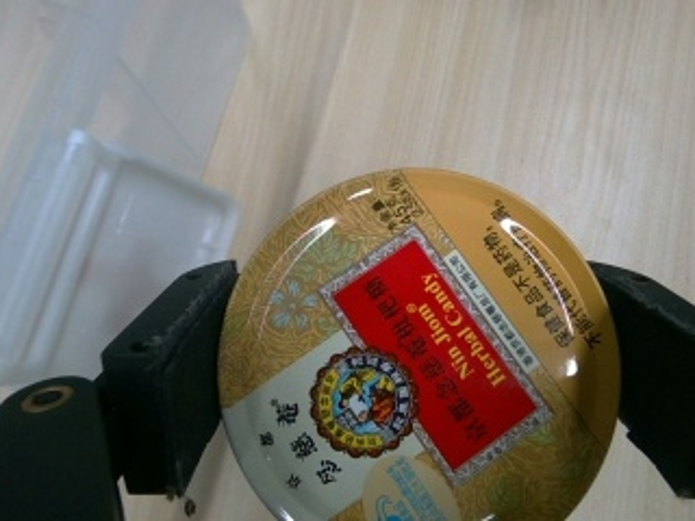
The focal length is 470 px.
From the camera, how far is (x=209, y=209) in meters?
0.16

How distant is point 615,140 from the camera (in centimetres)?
21.9

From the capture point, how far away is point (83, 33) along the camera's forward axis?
236 mm

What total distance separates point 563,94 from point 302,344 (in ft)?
0.68

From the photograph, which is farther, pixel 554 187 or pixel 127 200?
pixel 554 187

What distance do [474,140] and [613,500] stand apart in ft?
0.55

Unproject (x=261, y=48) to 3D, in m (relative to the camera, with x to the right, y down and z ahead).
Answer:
(-0.042, -0.104, 0.232)

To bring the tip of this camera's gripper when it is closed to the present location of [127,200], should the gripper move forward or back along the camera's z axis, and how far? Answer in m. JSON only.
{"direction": "forward", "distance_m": 0.025}

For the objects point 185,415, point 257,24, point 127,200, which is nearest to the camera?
point 185,415

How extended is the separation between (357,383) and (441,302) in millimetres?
19

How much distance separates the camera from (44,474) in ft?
0.17

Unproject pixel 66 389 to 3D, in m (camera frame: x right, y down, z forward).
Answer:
(-0.039, 0.018, 0.066)

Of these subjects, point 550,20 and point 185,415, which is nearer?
point 185,415

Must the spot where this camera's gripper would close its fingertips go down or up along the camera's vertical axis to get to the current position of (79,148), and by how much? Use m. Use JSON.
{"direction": "up", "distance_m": 0.035}

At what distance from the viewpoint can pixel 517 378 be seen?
0.249 feet

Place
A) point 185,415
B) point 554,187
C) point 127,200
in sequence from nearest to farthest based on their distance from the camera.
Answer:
point 185,415, point 127,200, point 554,187

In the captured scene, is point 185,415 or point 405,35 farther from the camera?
point 405,35

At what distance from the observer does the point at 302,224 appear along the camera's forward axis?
8.1cm

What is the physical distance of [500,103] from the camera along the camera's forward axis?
22.4cm

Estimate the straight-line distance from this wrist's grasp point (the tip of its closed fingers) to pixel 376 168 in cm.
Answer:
11.7

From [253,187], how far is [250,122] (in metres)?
0.03

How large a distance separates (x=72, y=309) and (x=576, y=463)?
0.12 metres

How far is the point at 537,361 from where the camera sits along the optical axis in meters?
0.08

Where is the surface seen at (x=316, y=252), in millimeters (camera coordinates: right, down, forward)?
(-5, -1, 80)

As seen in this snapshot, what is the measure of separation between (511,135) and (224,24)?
0.495ft

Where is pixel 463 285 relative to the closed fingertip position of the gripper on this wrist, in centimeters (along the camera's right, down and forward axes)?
(0.5, -0.3, -3.5)

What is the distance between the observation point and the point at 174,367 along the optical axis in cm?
7.0
